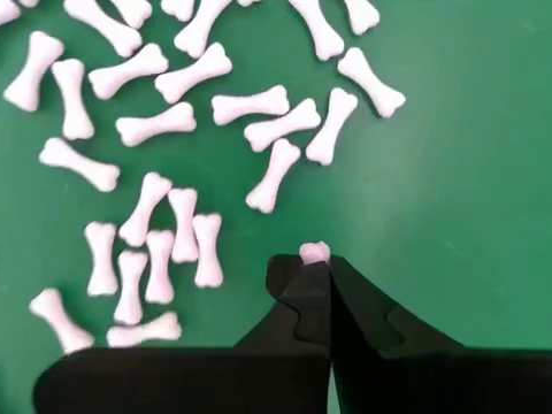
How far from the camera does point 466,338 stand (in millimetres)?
139

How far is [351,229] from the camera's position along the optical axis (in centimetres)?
13.4

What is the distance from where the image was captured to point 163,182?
12.8cm

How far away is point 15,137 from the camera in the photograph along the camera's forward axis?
0.418ft

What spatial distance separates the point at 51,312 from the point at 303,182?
0.327 ft

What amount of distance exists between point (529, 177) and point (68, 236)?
0.166 meters

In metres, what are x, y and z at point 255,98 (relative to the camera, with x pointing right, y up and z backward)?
(-0.007, 0.036, -0.126)

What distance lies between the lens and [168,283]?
0.132 m

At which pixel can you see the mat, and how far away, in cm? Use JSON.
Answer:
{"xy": [495, 138], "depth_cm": 13.1}

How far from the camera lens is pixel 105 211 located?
13.0 centimetres

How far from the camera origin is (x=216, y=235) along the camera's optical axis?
0.434ft

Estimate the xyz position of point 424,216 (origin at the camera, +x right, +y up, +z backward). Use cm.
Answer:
(5.4, -0.4, -13.4)

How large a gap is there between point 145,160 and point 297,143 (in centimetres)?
5.2

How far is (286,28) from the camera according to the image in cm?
12.5
